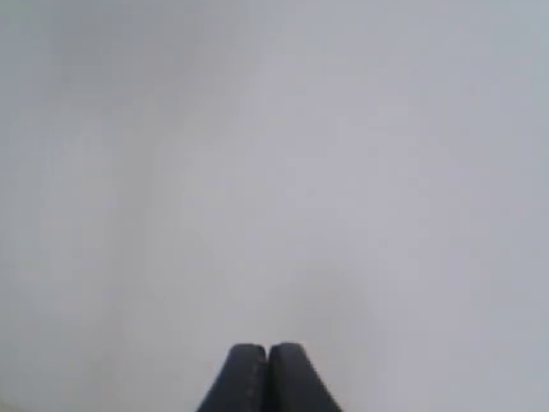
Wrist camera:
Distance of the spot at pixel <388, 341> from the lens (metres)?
0.690
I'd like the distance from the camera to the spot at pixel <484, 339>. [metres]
0.655
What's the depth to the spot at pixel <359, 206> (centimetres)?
67.9
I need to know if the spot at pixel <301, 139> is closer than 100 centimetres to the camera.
yes
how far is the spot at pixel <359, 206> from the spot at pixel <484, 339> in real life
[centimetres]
18.8
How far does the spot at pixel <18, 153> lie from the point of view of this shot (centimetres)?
83.9
